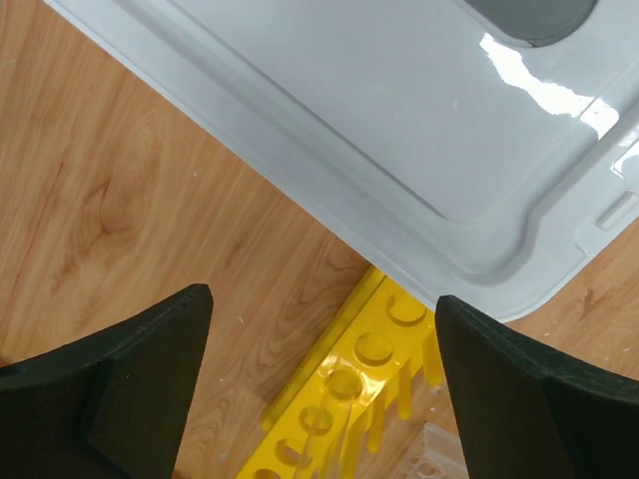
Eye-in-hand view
**Give an estimate of the distance between the surface at (618,224) and the surface at (453,461).
A: 39 centimeters
B: 27 centimeters**
B

**How far is the surface at (618,224) from me, looking through this camera?
A: 10 centimeters
B: 7 centimeters
C: 21 centimeters
D: 15 centimeters**
D

**Tell me the distance from the viewpoint to the surface at (196,278).
A: 139 centimeters
B: 71 centimeters
C: 36 centimeters**
C

**Estimate depth: the surface at (453,461).
A: 20 centimeters
B: 60 centimeters
C: 35 centimeters
D: 105 centimeters**
C

**depth from camera for the surface at (438,60)
A: 28 centimeters
B: 14 centimeters**
B

**Has the surface at (153,74) got more than 40 centimeters of space between it and the camera?
A: Yes
B: No**
B

**What is the Euclidean distance between the surface at (364,71) and the surface at (153,74)?
A: 8 centimeters
B: 15 centimeters
C: 4 centimeters**
A

**Please tell me the depth of the surface at (536,151) as seen from the camera.
A: 7 centimeters
B: 3 centimeters
C: 14 centimeters**
C

